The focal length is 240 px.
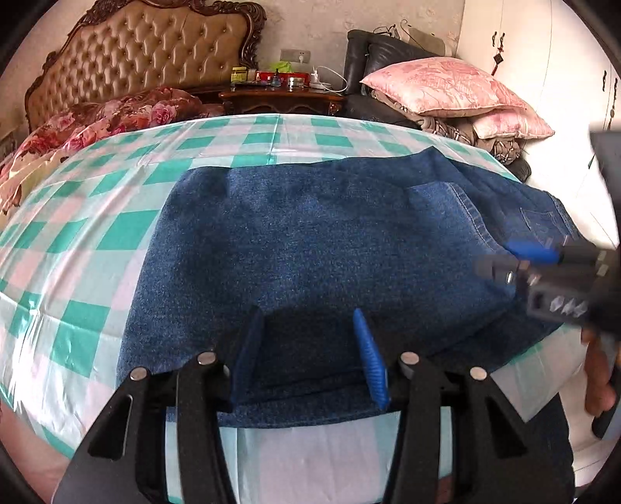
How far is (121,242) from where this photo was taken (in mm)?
170

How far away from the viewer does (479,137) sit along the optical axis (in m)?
0.681

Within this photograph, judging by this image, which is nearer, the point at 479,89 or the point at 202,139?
the point at 202,139

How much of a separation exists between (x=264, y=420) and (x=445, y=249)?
0.173m

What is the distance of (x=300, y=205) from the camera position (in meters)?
0.185

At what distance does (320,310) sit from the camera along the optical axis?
0.420ft

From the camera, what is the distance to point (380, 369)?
7.4 cm

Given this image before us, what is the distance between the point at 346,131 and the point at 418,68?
0.672 m

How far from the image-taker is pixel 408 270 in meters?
0.152

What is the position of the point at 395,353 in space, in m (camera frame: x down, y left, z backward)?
(0.036, -0.032, -0.080)

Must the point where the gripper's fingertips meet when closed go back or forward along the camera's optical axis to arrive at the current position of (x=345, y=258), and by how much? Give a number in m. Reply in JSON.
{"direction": "forward", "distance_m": 0.024}

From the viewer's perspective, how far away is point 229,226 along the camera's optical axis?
0.165 metres

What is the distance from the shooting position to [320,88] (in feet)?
3.432

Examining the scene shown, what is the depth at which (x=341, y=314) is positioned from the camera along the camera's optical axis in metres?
0.127

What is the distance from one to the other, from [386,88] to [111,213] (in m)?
0.992

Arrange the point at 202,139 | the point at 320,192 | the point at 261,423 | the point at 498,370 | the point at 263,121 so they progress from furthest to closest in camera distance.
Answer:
the point at 263,121
the point at 202,139
the point at 320,192
the point at 498,370
the point at 261,423

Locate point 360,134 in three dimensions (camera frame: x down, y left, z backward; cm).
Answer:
(-22.9, -9.4, -40.5)

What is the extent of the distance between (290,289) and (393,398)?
87mm

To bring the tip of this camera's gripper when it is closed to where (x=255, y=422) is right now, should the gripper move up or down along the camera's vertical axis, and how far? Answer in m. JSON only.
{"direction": "down", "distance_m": 0.042}

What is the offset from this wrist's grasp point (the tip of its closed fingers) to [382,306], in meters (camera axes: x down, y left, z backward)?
(-0.005, -0.042, -0.002)

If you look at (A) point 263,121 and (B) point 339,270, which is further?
(A) point 263,121

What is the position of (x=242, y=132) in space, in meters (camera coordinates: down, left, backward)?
(-0.217, 0.120, -0.370)

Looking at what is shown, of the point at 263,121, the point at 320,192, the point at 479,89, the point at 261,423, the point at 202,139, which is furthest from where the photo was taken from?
the point at 479,89

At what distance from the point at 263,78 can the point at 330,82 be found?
1.198 ft

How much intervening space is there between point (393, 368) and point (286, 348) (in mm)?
56

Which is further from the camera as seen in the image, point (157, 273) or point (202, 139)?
point (202, 139)

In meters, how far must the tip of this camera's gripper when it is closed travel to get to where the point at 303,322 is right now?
0.009
